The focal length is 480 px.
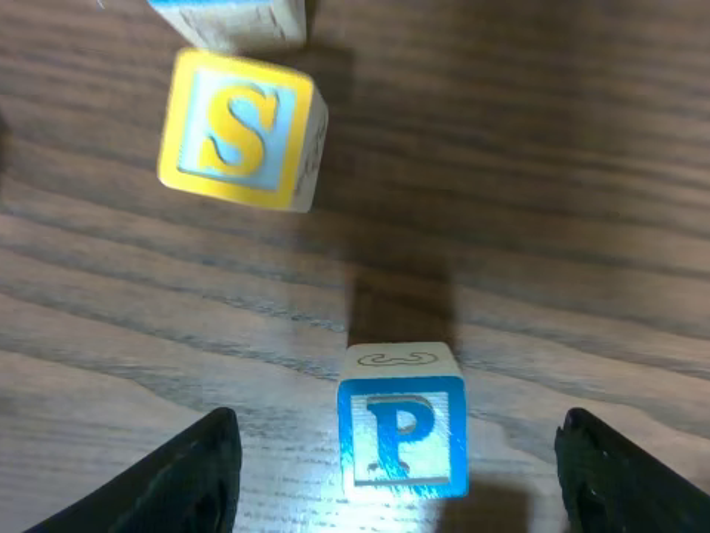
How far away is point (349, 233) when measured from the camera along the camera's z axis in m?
0.137

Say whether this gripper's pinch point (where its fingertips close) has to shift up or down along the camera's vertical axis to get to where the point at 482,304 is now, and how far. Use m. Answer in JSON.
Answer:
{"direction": "up", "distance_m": 0.023}

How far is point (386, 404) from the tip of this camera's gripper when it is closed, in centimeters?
1.6

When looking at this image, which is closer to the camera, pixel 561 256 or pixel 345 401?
pixel 345 401

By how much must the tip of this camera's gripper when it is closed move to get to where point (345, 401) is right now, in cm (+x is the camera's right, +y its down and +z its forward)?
(-0.9, -0.3, 1.6)

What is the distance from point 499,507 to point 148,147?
14.7cm

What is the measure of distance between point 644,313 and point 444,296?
60mm

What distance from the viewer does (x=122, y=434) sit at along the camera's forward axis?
0.147 meters

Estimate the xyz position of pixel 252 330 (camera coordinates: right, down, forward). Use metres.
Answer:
(-0.029, 0.019, 0.142)

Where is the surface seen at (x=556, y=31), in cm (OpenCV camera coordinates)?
(5.6, -6.5, 12.9)

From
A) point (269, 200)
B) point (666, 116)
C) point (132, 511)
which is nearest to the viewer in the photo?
point (132, 511)

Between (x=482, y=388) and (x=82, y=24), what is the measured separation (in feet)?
0.497

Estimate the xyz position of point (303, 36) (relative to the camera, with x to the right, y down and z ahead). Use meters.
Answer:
(-0.013, -0.061, 0.130)

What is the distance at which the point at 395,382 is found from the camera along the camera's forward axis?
110mm

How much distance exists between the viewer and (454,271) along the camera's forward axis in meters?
0.137

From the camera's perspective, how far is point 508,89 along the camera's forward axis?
0.430ft

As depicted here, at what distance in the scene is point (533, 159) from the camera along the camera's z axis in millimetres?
132

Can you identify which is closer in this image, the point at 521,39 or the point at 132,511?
the point at 132,511

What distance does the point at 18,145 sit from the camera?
0.460 ft

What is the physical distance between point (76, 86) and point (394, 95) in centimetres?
8.7

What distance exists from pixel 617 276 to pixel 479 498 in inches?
3.09

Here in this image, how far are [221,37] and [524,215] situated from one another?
0.093m

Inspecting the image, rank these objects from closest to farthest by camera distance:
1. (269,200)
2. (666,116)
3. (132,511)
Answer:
(132,511) → (269,200) → (666,116)

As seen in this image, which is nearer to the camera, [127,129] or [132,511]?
[132,511]

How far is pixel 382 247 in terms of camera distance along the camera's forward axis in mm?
137

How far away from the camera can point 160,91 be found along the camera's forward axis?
13.7 centimetres

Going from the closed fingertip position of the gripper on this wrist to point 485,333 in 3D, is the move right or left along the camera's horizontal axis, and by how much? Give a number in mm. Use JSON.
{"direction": "right", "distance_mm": 31}
